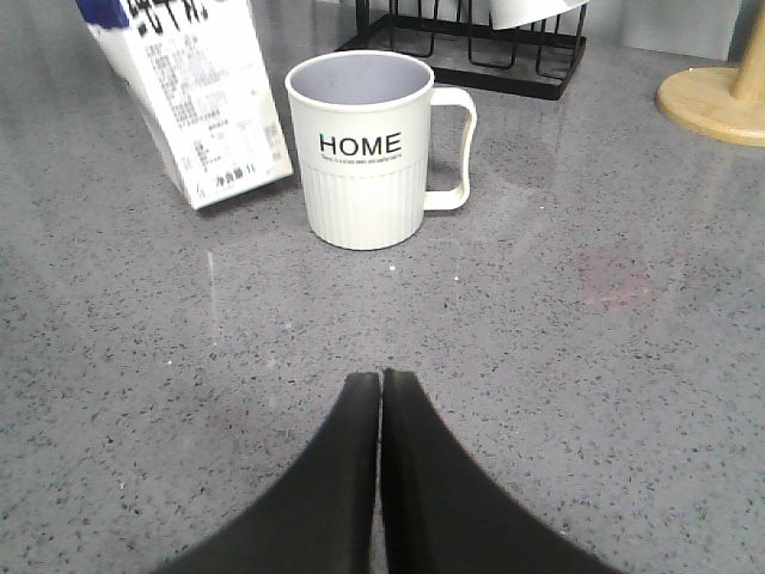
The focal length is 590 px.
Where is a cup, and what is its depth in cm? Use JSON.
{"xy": [341, 146], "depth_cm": 32.0}
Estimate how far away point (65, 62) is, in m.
0.62
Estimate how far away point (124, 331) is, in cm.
32.0
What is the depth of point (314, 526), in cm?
6.5
